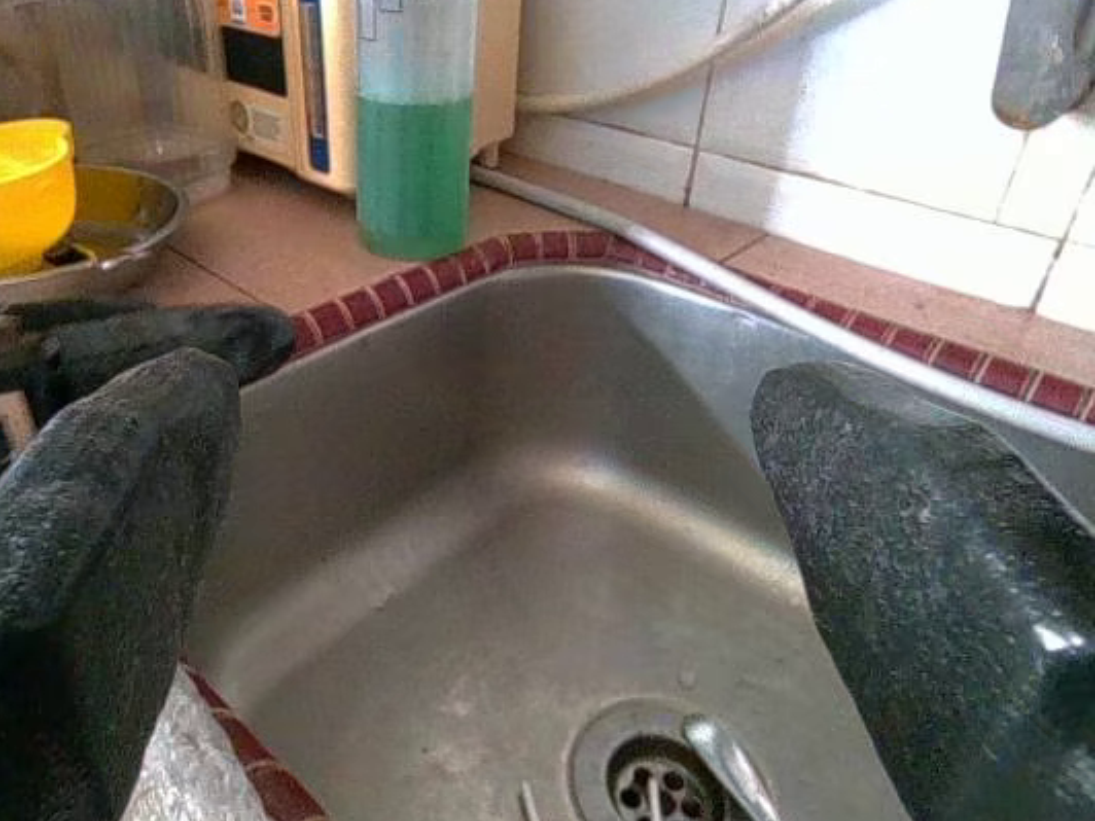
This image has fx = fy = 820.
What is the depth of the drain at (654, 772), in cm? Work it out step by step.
True span: about 6.0 cm
Edges: (571, 772), (709, 772)
Span in the image = 709 - 571 = 138 px
Distance from the camera = focal length * true span / span in the image = 820 * 6.0 / 138 = 35.7 cm
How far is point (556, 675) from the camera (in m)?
0.394
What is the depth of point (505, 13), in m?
0.497
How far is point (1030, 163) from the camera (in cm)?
37.1
